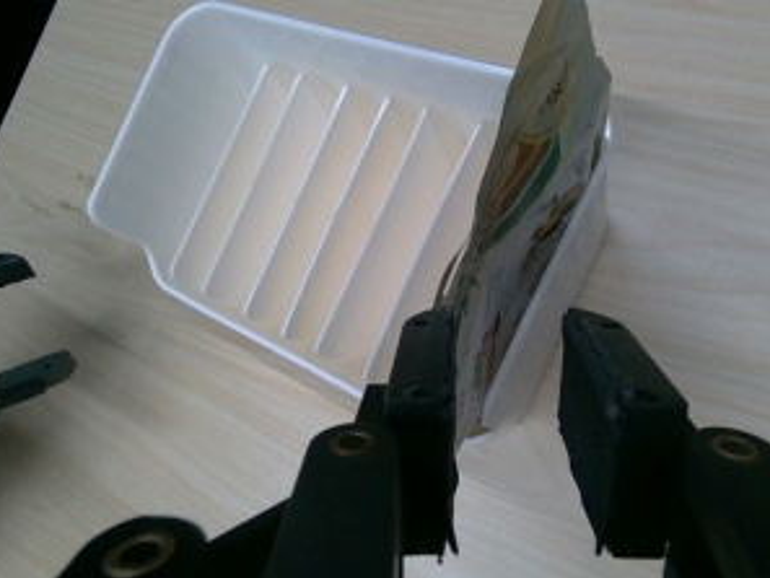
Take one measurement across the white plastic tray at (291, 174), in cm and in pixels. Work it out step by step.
True span ≈ 15.1 cm
Edge pixels: (227, 325), (359, 38)
Apparent span = sqrt((359 - 227)^2 + (325 - 38)^2) = 316 px
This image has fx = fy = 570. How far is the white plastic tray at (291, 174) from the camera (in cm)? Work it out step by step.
Distance from the camera = focal length * true span / apparent span = 570 * 15.1 / 316 = 27.2 cm
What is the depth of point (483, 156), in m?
0.25
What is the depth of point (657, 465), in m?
0.07
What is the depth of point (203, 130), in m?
0.30
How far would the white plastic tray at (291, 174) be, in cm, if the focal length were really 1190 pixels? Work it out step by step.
Distance from the camera = focal length * true span / apparent span = 1190 * 15.1 / 316 = 56.9 cm
